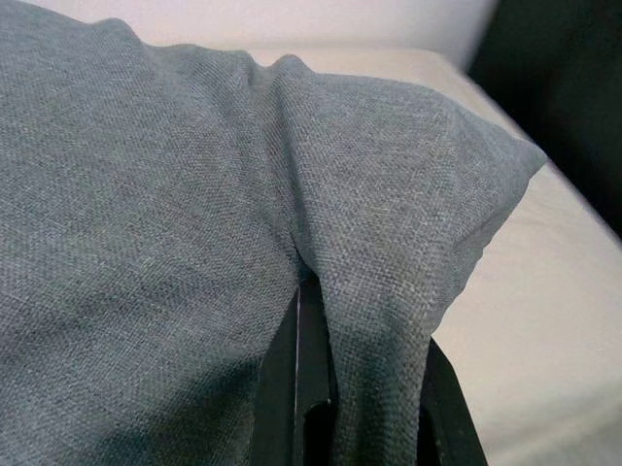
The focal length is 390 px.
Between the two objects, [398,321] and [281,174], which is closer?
[398,321]

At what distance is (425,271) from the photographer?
73 millimetres

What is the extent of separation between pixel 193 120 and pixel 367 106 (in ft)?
0.171

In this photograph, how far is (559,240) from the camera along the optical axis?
59.5cm

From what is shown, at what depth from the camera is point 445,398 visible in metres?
0.063

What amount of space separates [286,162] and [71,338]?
64 millimetres

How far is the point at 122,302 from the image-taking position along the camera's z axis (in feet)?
0.279

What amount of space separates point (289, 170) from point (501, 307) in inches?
19.41

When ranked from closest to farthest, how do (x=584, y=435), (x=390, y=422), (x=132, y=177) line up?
(x=390, y=422)
(x=132, y=177)
(x=584, y=435)

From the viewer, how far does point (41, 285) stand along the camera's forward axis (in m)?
0.081

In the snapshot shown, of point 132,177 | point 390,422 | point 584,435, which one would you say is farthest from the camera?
point 584,435

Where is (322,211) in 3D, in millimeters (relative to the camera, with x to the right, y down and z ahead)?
(3, -4, 86)

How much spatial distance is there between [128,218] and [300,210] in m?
0.041

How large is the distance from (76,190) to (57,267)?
0.82 inches

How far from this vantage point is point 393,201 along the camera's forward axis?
86 millimetres

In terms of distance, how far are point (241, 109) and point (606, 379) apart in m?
0.550

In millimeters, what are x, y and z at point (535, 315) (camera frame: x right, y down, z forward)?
(293, 113, 507)

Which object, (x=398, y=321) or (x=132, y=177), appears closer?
(x=398, y=321)

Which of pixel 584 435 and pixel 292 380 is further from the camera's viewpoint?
pixel 584 435

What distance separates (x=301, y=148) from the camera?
10.1 cm

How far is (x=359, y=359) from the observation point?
2.67 inches

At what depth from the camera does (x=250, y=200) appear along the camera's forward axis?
10.6 cm

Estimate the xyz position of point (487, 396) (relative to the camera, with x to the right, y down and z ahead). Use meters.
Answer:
(0.197, 0.187, 0.435)
